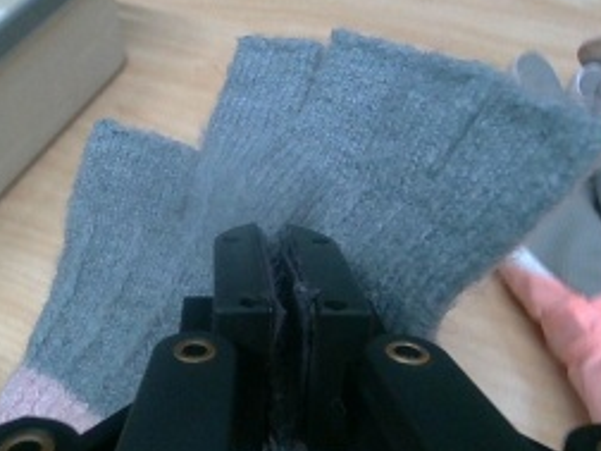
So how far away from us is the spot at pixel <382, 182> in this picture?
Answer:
approximately 103 millimetres
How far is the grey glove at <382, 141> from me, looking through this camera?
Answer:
approximately 106 millimetres
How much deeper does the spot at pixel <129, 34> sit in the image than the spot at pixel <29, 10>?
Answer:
approximately 131 millimetres
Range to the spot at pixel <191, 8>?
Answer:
approximately 402 millimetres
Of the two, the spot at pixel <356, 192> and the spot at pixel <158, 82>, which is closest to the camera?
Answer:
the spot at pixel <356, 192>
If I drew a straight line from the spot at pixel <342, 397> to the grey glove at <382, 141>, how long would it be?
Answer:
approximately 51 millimetres
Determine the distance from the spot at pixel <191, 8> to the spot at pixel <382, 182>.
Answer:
approximately 354 millimetres
